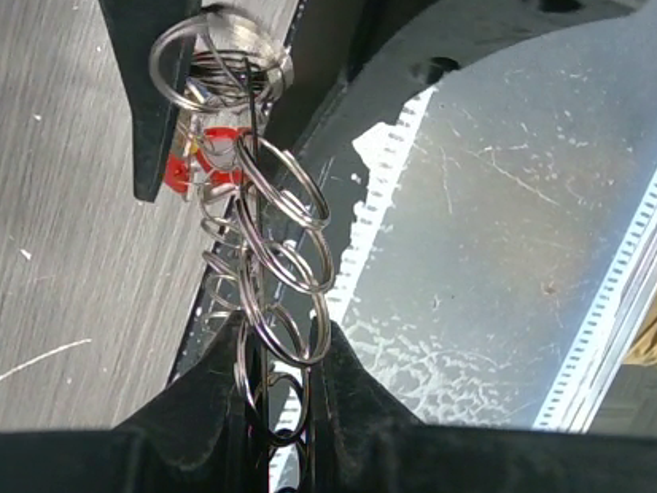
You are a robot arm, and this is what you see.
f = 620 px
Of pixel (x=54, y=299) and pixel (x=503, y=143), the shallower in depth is pixel (x=54, y=299).
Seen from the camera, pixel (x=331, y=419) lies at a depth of 82 mm.
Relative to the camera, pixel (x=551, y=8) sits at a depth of 88 mm.
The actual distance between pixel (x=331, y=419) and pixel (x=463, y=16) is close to 62 mm.
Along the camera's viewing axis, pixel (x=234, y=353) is 110 mm out.
